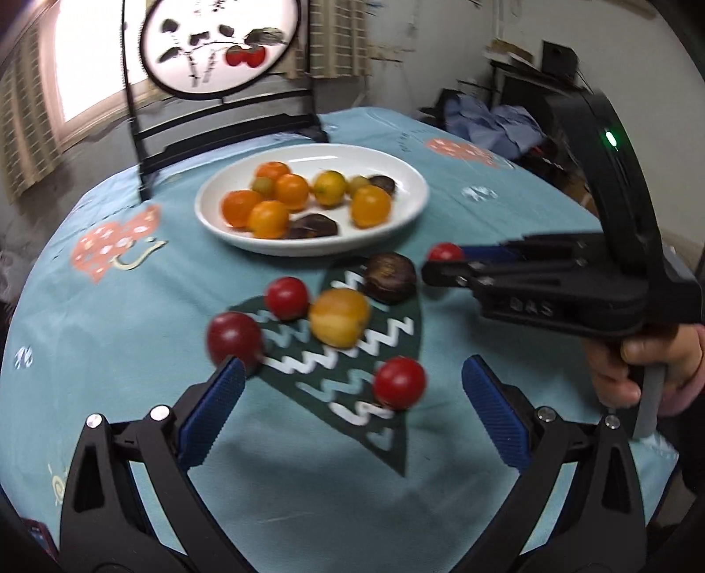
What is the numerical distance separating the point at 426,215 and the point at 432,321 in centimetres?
14.3

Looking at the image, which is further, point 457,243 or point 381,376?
point 457,243

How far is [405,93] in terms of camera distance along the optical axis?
111.6 centimetres

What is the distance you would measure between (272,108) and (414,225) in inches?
38.98

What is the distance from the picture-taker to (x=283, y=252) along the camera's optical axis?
20.1cm

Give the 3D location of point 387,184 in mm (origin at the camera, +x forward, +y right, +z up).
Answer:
(283, 39, 105)

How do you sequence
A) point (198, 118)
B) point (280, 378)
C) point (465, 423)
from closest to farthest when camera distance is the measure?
point (465, 423) < point (280, 378) < point (198, 118)

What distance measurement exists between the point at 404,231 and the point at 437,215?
5.3cm

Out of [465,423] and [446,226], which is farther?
[446,226]

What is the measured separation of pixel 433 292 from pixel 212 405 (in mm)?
177

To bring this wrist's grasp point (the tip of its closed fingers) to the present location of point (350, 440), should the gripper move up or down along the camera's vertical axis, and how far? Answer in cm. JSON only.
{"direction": "down", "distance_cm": 5.3}

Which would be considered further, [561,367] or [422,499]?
[561,367]

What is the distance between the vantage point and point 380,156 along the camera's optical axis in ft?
1.135

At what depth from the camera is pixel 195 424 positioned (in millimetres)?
64

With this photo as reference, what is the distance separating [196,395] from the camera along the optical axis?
0.075 meters

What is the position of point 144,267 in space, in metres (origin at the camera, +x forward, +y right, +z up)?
(0.219, -0.214, 0.012)

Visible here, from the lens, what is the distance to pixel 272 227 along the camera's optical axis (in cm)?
22.0

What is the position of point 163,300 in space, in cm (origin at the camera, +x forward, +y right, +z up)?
(19.1, -16.2, -1.8)

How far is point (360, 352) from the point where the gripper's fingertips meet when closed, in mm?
44

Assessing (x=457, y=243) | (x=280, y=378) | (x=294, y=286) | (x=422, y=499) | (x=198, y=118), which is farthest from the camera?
(x=198, y=118)

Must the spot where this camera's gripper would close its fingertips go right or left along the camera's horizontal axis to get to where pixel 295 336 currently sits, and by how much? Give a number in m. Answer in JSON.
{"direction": "left", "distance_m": 0.038}

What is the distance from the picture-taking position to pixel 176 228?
0.869 feet

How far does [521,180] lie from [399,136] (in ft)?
0.811

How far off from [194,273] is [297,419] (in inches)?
6.25

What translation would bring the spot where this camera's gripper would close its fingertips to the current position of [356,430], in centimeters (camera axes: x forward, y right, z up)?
(0.4, 0.3, -5.0)

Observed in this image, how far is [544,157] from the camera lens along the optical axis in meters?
0.771

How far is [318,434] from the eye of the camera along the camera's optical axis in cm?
13.2
